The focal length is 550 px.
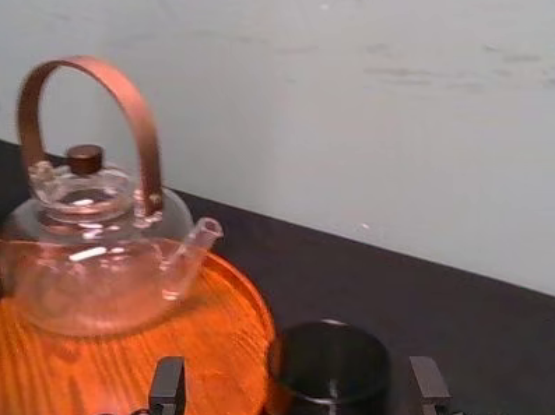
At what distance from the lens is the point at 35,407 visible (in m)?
0.33

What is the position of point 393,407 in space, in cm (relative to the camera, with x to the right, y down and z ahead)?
(7.0, 12.0, 33.0)

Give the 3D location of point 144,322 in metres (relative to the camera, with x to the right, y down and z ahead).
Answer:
(-0.092, 0.079, 0.381)

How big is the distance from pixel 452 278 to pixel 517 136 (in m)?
0.13

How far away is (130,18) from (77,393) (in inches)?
16.87

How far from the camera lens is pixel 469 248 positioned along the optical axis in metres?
0.47

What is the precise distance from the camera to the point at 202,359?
36.6cm

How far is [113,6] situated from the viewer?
622 mm

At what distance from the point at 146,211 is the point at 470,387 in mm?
238

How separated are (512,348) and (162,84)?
0.45m

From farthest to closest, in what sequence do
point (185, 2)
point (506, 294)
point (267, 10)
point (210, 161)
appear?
point (210, 161)
point (185, 2)
point (267, 10)
point (506, 294)

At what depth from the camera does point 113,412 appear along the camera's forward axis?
0.32 meters

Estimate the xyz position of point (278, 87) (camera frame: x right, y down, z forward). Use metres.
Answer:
(0.001, -0.115, 0.529)

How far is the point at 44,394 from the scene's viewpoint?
0.34 m

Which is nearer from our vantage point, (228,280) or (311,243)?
(228,280)

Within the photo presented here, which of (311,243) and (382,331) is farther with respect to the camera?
(311,243)

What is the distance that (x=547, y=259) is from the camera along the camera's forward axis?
439mm

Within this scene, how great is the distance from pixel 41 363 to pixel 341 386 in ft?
0.65

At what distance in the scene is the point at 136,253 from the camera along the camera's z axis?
0.37 m

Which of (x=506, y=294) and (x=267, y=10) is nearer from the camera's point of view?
(x=506, y=294)

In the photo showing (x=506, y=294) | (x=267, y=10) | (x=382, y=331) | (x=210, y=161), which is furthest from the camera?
(x=210, y=161)

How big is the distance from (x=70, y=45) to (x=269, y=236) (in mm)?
376

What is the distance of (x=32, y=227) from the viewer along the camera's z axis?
38.5 centimetres
